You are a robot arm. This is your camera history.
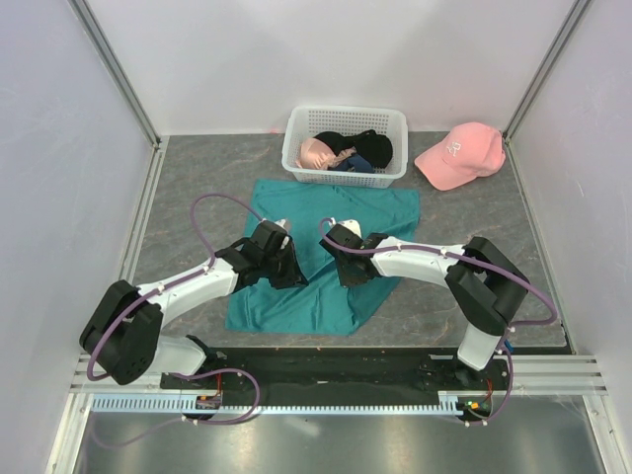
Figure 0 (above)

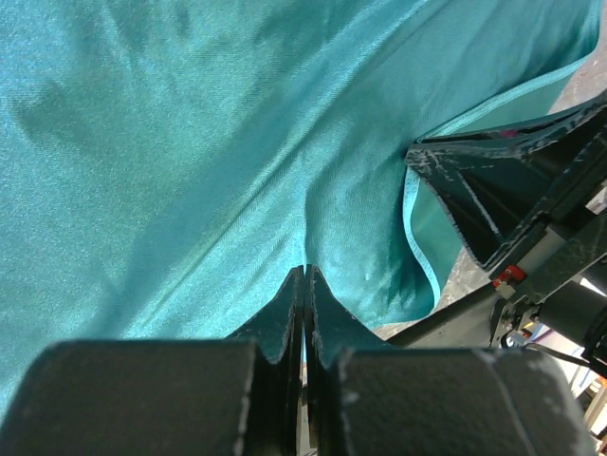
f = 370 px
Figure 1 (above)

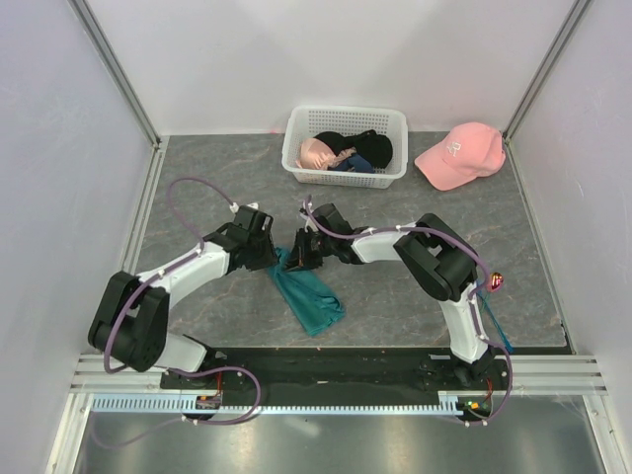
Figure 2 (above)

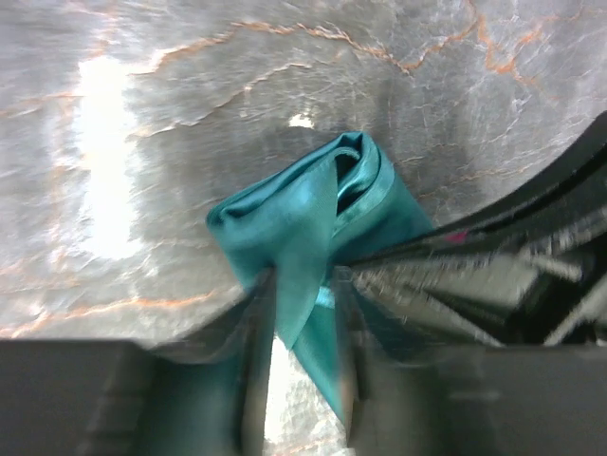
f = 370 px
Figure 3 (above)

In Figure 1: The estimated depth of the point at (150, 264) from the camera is 16.6 centimetres.
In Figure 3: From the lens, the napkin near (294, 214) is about 14.0 centimetres away.
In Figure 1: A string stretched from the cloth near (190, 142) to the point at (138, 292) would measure 7.2 centimetres.
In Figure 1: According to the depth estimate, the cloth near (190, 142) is 15.3 centimetres from the camera.
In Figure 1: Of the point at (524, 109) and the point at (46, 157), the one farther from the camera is the point at (524, 109).
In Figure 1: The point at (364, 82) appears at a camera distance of 18.7 centimetres.
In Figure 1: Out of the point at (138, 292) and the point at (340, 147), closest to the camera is the point at (138, 292).
